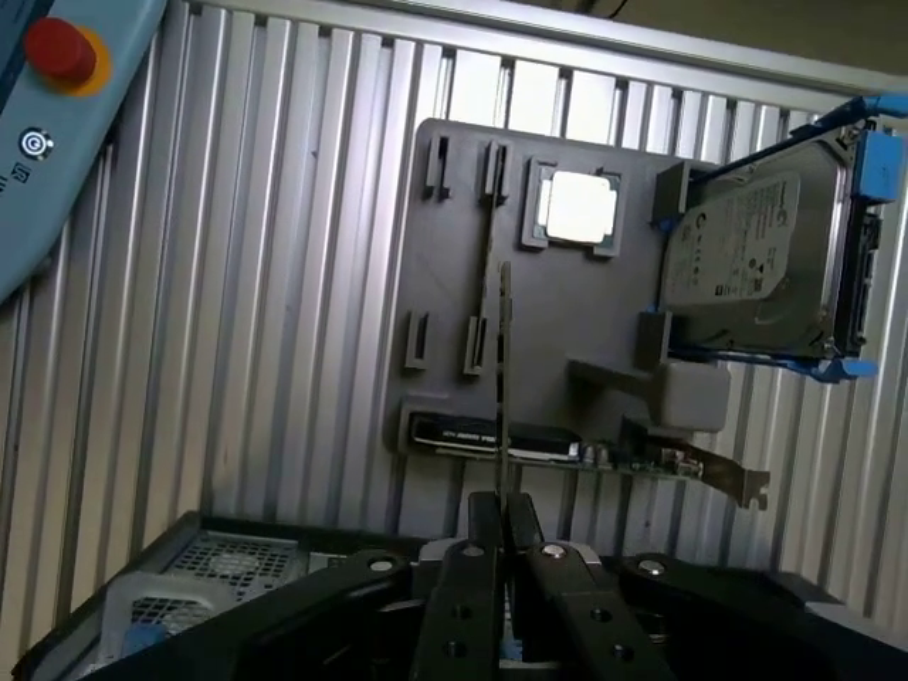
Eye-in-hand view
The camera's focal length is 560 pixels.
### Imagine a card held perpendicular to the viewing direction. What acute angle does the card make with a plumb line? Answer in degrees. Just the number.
83

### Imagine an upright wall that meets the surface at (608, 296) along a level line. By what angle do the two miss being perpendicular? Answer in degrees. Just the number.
0

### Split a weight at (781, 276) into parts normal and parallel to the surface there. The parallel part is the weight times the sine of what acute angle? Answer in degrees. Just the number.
89

